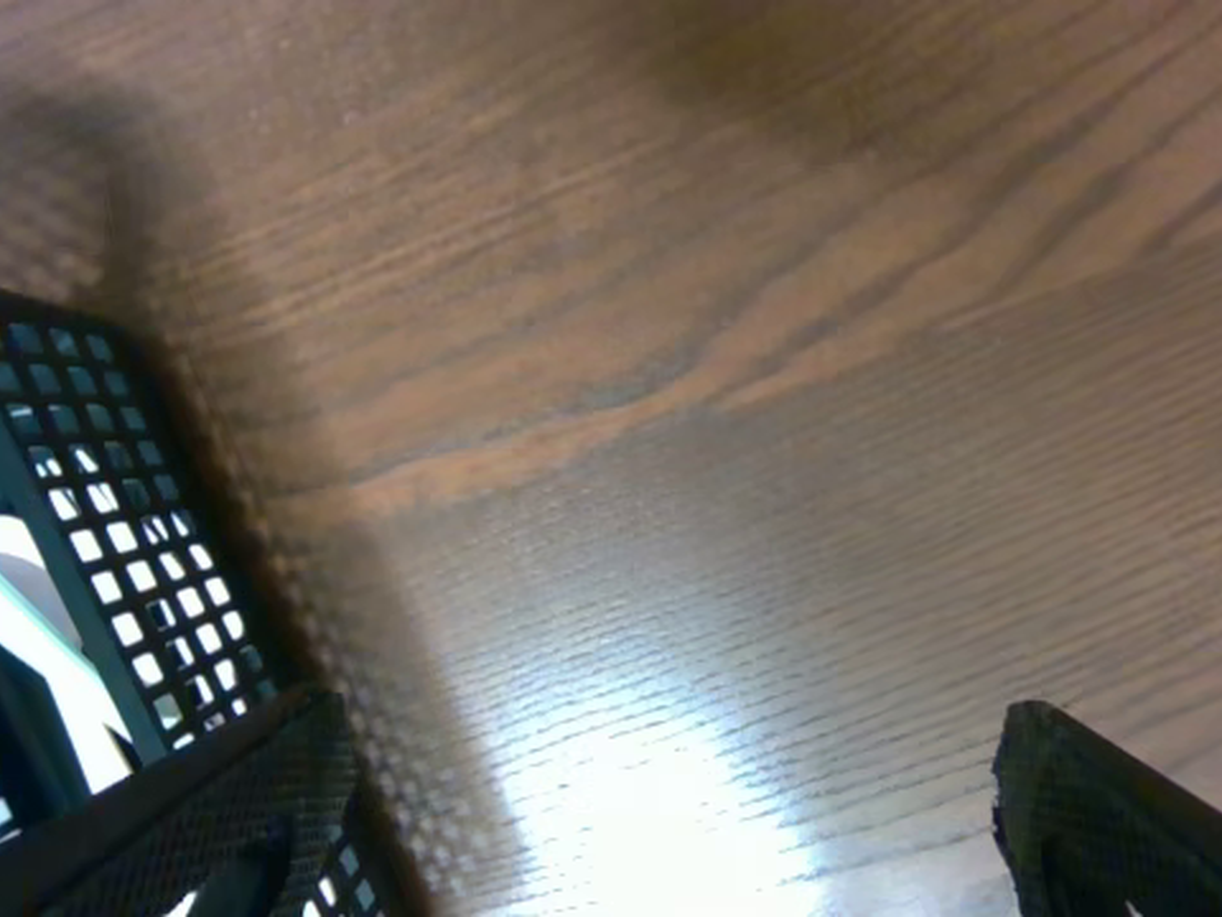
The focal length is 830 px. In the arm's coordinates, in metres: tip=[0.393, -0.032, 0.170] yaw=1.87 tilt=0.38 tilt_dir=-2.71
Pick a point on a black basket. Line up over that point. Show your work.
Black basket: pixel (16, 421)
Where the gripper would land: (699, 534)
Error right in the picture ≈ -0.176 m
Error up in the picture ≈ 0.037 m
Picture right, in the arm's axes = (cos(yaw), sin(yaw)) = (cos(1.87), sin(1.87)) = (-0.295, 0.956)
Picture up, in the arm's axes = (-sin(yaw), cos(yaw)) = (-0.956, -0.295)
Move = error right × picture right + error up × picture up = -0.176 × (-0.295, 0.956) + 0.037 × (-0.956, -0.295) = (0.017, -0.179) m
New position = tip + move = (0.393, -0.032) + (0.017, -0.179) = (0.410, -0.211) m
Distance to move = √(0.017² + (-0.179)²) = 0.180 m
Lined up before the move (within 0.02 m)? 0.180 ≥ 0.02, so no
